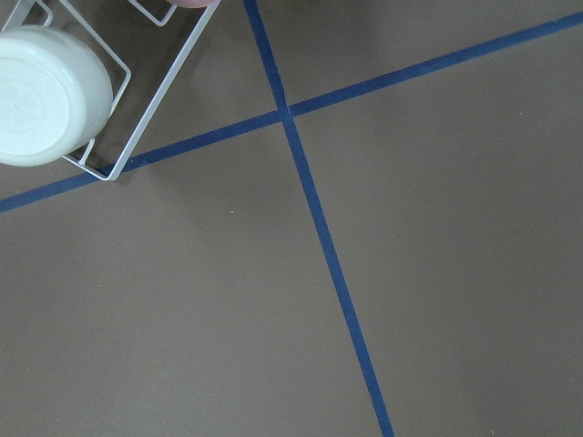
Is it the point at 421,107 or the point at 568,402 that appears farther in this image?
the point at 568,402

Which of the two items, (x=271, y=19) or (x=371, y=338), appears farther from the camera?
(x=371, y=338)

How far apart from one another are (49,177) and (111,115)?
0.075 meters

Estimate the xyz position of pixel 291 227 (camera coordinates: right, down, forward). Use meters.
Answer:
(-0.001, 0.005, 0.357)

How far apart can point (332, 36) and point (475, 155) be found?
154 mm

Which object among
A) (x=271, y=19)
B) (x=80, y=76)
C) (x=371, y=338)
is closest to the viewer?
(x=80, y=76)

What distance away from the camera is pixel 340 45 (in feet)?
1.135

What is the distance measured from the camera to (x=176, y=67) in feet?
1.117

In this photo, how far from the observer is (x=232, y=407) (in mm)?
369

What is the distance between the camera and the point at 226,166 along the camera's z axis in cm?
35.2

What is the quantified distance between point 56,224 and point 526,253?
1.307ft

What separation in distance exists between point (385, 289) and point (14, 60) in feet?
0.980

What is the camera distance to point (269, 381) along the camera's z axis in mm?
367

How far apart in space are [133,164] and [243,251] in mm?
116

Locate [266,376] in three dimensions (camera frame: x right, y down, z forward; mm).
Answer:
(-22, 135, 367)

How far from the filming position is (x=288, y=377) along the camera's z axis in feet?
1.205

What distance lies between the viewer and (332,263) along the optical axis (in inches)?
14.18

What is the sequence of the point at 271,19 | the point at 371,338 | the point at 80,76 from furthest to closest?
the point at 371,338 → the point at 271,19 → the point at 80,76

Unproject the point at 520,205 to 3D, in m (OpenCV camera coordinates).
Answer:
(0.194, -0.013, 0.359)

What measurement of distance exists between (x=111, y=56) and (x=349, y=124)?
0.655 feet

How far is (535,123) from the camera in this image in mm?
354

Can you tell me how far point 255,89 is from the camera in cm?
34.8
